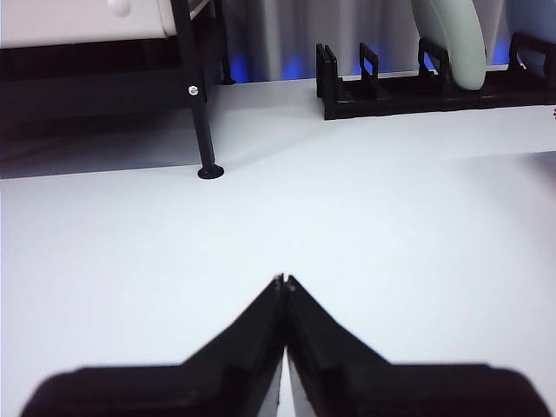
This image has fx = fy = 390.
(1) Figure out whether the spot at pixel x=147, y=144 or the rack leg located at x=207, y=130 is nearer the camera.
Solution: The rack leg located at x=207, y=130.
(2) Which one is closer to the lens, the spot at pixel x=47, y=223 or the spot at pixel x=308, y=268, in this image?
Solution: The spot at pixel x=308, y=268.
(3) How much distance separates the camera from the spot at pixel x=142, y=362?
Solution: 239 mm.
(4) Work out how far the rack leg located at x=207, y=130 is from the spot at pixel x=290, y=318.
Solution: 335 mm.
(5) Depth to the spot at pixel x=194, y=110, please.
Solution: 387 mm.
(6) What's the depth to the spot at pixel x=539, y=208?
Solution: 343 mm.
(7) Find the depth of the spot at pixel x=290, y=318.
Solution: 104 mm.
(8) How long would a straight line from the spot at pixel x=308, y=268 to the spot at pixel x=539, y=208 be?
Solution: 212 mm.
